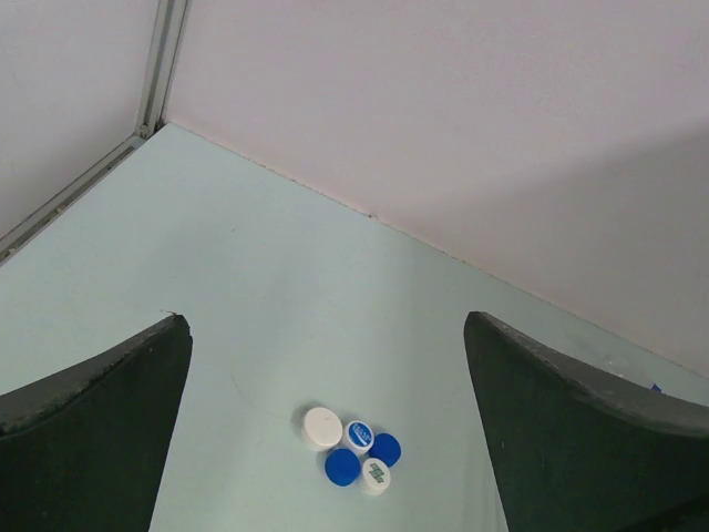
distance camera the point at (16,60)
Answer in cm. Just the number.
38.7
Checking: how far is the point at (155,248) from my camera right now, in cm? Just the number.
51.3
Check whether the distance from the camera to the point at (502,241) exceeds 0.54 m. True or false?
true
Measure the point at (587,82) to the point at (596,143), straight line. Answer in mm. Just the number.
89
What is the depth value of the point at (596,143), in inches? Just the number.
26.9
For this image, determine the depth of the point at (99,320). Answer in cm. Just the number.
42.0
